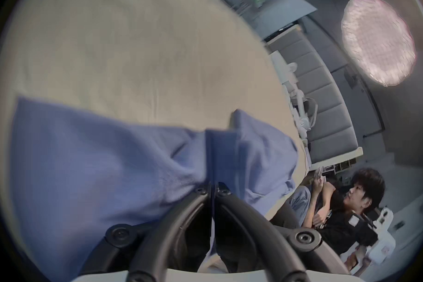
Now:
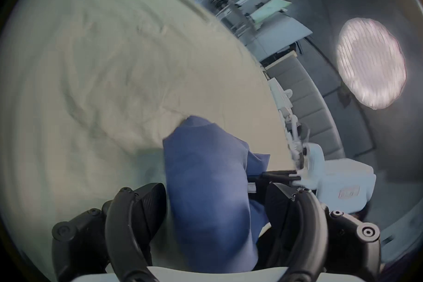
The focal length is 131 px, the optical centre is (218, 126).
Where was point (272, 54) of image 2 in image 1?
[275, 31]
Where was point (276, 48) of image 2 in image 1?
[279, 26]
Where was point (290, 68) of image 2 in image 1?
[294, 42]
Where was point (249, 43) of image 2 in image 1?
[251, 21]
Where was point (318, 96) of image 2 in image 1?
[325, 71]
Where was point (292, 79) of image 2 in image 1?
[296, 53]
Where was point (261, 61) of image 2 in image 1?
[264, 39]
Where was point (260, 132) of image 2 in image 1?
[256, 99]
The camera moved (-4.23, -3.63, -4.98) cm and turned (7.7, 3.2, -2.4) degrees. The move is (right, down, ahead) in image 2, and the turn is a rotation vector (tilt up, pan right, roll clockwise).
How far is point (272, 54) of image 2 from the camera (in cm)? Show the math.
Same point in image 1: (275, 31)
Lens distortion: too large to triangulate
Depth: about 249.8 cm
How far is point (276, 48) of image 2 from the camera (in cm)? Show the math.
Same point in image 1: (279, 26)
Lens distortion: too large to triangulate
Depth: about 244.2 cm
